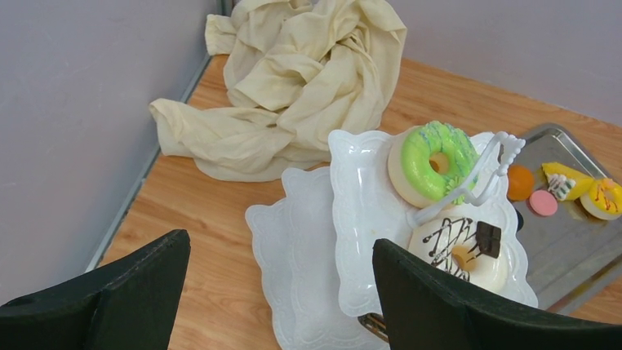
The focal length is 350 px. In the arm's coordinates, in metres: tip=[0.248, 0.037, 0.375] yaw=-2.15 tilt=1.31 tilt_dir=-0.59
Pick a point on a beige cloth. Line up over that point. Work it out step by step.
Beige cloth: pixel (313, 65)
Spot straight below the gripper: (262, 325)
Gap right in the image ≈ 0.055 m
Gap up in the image ≈ 0.358 m
Image right, in the arm's axes = (cos(yaw), sin(yaw)) = (cos(-2.15), sin(-2.15)) = (-0.547, -0.837)
Image up, in the arm's axes = (-sin(yaw), cos(yaw)) = (0.837, -0.547)
Move = gap right × image right + gap up × image up = 0.055 × (-0.547, -0.837) + 0.358 × (0.837, -0.547) = (0.270, -0.242) m
Goal = tip + move = (0.248, 0.037) + (0.270, -0.242) = (0.518, -0.205) m
Length of the move = √(0.270² + (-0.242)²) = 0.363 m
Already lined up (within 0.02 m)? 0.363 ≥ 0.02, so no
